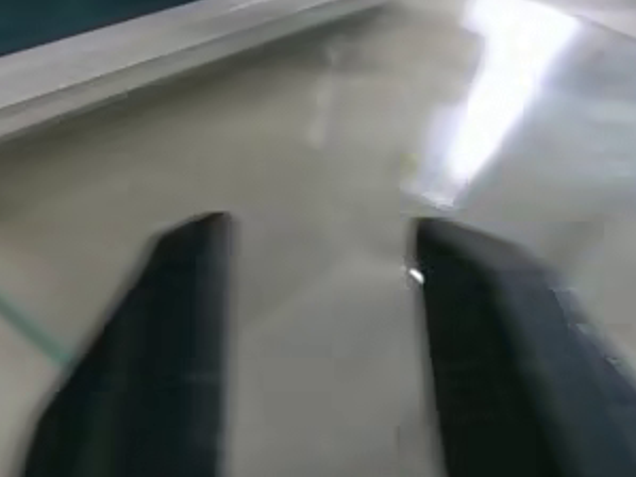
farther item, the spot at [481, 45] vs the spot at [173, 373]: the spot at [481, 45]
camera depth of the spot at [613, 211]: 11 inches
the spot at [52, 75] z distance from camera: 8 inches
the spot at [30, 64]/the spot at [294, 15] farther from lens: the spot at [294, 15]
